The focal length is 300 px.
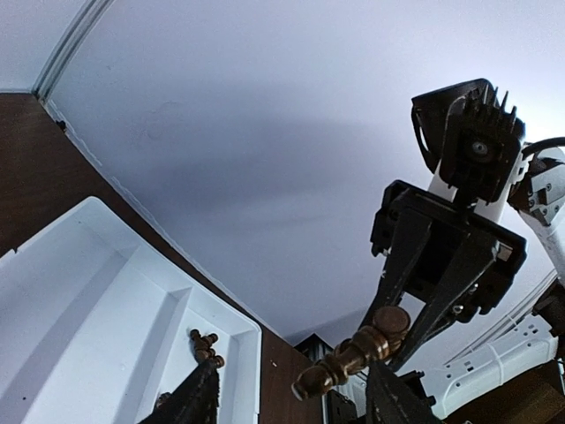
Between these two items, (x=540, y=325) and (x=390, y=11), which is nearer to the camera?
(x=540, y=325)

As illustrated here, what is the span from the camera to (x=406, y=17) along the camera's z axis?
1.206 ft

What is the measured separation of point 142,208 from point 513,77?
692 mm

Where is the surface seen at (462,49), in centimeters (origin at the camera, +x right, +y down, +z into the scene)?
(28.1, -27.9, 37.6)

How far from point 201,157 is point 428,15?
435 mm

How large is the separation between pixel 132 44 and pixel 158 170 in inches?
8.83

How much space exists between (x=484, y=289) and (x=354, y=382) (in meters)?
0.46

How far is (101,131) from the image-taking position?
428mm

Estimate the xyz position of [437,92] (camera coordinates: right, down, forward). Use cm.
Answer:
(11.3, -9.8, 19.5)

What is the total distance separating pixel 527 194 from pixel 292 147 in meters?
0.33

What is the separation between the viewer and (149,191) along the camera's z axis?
46.1cm

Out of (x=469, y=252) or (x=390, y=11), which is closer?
(x=469, y=252)

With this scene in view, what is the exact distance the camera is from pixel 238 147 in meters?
0.44

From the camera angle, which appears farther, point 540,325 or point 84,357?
point 540,325

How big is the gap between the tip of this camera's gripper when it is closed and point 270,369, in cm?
33.4

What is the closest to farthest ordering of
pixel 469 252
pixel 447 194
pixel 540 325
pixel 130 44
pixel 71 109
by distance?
pixel 469 252 < pixel 447 194 < pixel 540 325 < pixel 130 44 < pixel 71 109

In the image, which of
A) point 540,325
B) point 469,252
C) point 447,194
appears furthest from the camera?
point 540,325

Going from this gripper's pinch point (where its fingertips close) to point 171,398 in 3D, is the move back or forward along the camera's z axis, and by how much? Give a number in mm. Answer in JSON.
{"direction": "back", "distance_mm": 28}

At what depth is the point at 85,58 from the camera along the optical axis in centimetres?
38.8

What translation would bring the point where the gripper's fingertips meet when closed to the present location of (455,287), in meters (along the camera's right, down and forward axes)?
(0.081, -0.020, 0.037)

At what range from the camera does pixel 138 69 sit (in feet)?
1.31

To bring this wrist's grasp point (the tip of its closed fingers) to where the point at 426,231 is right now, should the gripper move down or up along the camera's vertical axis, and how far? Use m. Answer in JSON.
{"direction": "up", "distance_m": 0.047}

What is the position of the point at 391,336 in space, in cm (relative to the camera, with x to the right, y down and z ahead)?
(4.2, 4.8, 11.3)

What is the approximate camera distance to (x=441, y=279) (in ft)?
0.44

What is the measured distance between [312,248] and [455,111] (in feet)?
1.30

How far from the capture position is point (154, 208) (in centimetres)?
47.0

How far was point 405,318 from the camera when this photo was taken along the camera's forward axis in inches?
4.65
